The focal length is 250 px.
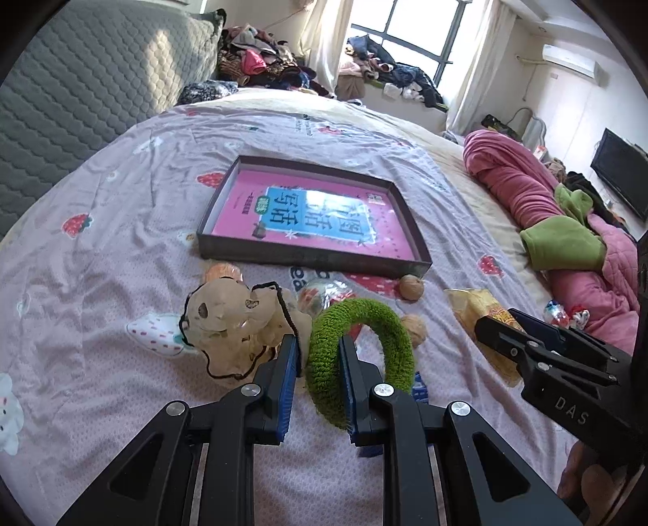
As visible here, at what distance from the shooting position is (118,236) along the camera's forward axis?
25.0 cm

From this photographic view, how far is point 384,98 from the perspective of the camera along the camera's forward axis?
217.1cm

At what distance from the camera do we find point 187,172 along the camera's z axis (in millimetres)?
381

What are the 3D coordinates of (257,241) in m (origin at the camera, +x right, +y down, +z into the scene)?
(-0.069, -0.040, 0.270)

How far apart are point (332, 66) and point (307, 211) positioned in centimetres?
236.9

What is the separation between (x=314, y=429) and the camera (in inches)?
6.76

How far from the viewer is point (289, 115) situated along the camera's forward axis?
0.727 meters

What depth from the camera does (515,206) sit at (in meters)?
0.625

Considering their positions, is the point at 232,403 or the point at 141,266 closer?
the point at 232,403

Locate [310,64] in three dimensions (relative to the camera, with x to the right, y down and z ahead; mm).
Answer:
(-89, -1970, 1683)

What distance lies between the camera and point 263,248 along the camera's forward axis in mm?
277

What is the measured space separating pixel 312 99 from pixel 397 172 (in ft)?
3.304

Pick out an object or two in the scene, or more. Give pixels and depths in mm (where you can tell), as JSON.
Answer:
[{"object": "fuzzy green ring", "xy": [389, 344]}, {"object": "dark shallow tray", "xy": [308, 256], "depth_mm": 291}, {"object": "green cushion", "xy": [563, 243]}, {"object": "beige hair net", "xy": [231, 328]}]

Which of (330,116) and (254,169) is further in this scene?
(330,116)

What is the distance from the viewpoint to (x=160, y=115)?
0.545 m

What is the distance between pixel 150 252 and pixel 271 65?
5.900 feet

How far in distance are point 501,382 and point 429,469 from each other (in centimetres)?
27.7

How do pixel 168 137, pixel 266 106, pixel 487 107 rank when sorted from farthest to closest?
pixel 487 107
pixel 266 106
pixel 168 137
